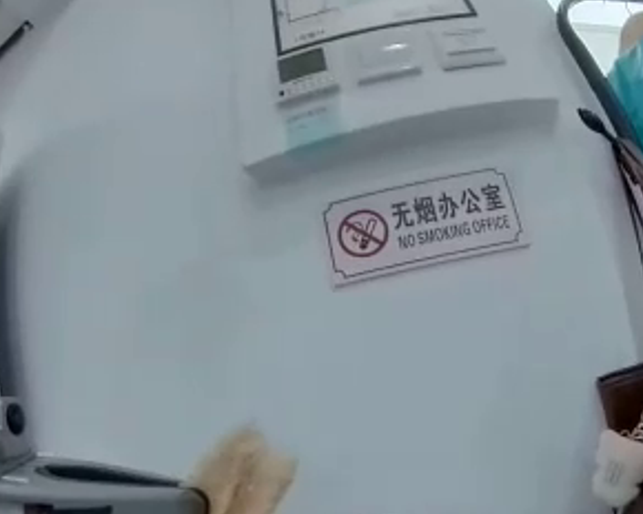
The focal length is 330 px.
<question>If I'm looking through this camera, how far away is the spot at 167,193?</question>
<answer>About 54.1 cm.</answer>
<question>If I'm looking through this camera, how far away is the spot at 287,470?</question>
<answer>About 14.6 cm.</answer>
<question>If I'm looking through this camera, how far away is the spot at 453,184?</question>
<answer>About 42.8 cm.</answer>
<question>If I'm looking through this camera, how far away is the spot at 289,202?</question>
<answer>About 48.2 cm.</answer>
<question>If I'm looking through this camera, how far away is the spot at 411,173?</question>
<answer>About 44.8 cm.</answer>
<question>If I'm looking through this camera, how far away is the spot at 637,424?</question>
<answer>About 22.9 cm.</answer>
